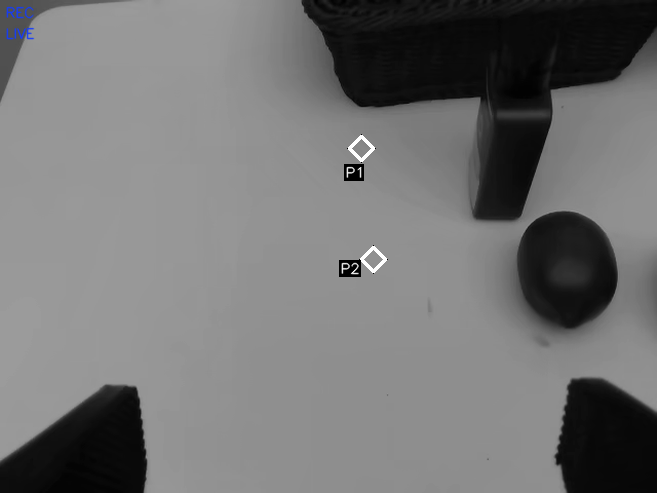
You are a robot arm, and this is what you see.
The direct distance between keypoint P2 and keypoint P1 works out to 10.6cm.
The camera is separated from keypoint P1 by 49.2cm.
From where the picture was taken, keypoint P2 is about 43.1cm away.
